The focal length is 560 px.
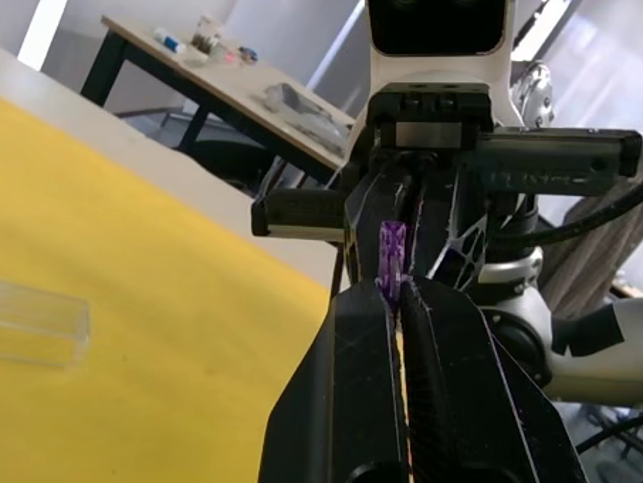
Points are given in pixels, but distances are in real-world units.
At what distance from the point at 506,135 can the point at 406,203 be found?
46 millimetres

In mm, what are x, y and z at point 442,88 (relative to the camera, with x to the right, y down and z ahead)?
(39, -49, 179)

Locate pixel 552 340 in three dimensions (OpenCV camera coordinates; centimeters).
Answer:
(13.6, 5.9, 32.4)

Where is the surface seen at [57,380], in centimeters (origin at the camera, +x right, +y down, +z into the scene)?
(-13.7, 7.2, 28.9)

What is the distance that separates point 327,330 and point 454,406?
0.069 feet

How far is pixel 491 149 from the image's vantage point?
0.170 m

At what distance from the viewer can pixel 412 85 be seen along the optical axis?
0.181m

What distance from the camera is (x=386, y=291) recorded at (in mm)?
94

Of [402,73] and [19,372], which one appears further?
[19,372]

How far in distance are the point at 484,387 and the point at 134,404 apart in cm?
27.7

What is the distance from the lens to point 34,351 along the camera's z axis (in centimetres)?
29.7

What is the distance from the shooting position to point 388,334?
7.3 centimetres

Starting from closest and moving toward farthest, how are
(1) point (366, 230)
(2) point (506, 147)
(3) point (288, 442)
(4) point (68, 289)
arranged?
(3) point (288, 442) → (1) point (366, 230) → (2) point (506, 147) → (4) point (68, 289)

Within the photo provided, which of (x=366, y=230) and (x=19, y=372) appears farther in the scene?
(x=19, y=372)

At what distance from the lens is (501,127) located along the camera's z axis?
176 millimetres

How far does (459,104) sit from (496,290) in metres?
0.143

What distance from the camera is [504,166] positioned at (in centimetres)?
16.9

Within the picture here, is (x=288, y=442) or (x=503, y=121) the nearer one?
(x=288, y=442)

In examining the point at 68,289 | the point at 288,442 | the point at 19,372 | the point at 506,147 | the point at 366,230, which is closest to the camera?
the point at 288,442

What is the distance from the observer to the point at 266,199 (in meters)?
0.194

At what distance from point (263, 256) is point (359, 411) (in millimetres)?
543

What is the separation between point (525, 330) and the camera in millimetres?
296
